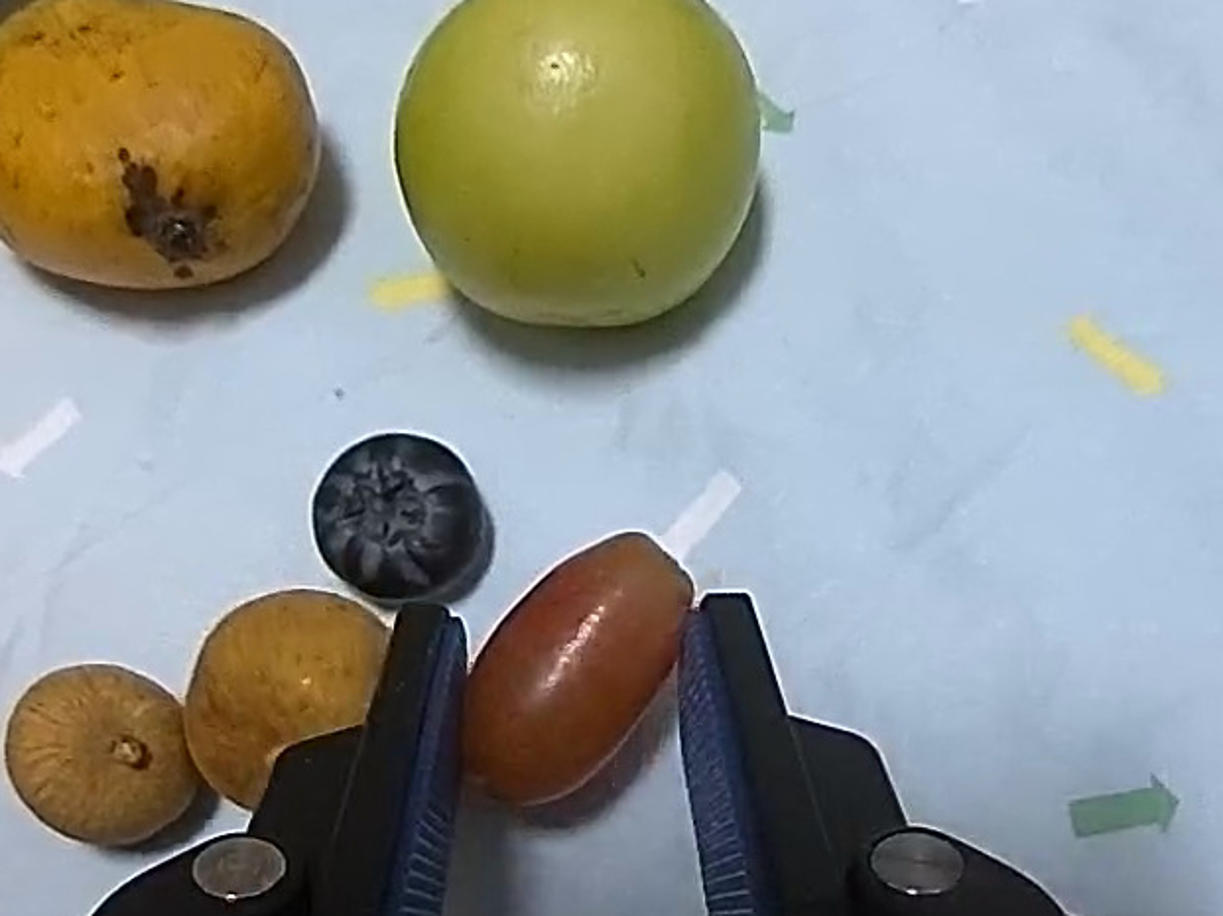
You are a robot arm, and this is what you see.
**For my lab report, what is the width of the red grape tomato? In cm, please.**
1.7 centimetres

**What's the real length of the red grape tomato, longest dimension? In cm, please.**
3.0 centimetres

